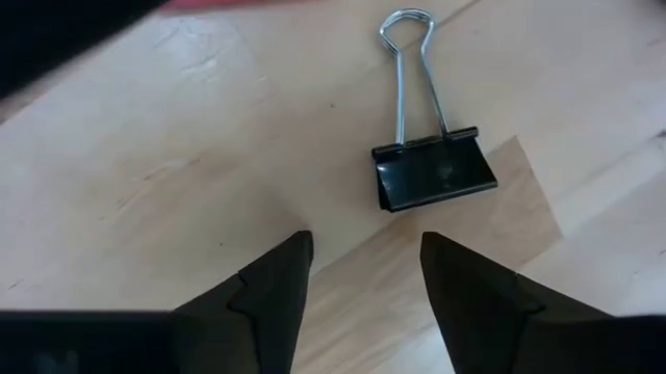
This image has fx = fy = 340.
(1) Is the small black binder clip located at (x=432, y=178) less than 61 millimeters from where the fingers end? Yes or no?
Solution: yes
